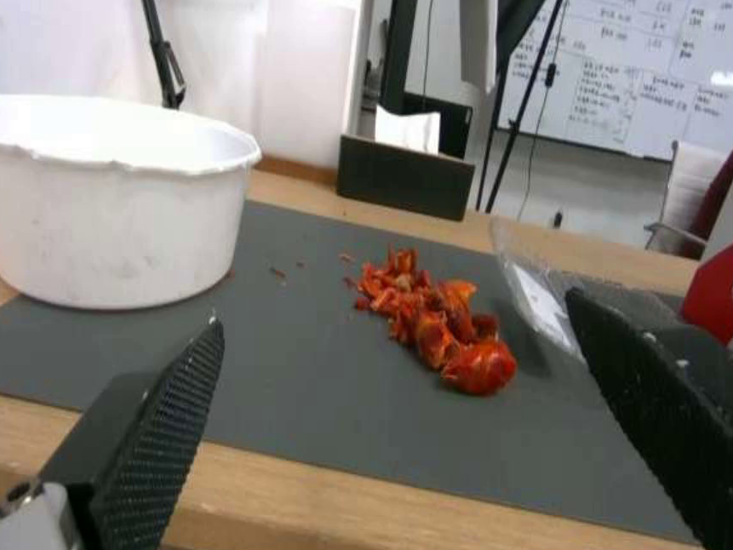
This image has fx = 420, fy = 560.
Operator: distance camera the surface at [491, 386]
[A] 15cm [B] 31cm
Robot: [B]
Operator: Distance between the surface at [588, 24] and the surface at [491, 386] please
[A] 251cm [B] 364cm
Robot: [A]
Operator: Distance of the surface at [524, 148] from the lens?
[A] 406cm [B] 619cm [C] 266cm
Robot: [C]
Operator: How far away from the viewer does the surface at [670, 176] sit?
[A] 86cm [B] 181cm [C] 801cm [D] 380cm
Robot: [B]
Operator: Depth check: is the surface at [588, 24] in front of the surface at [46, 500] from the camera's point of view?
[A] No [B] Yes
Robot: [A]
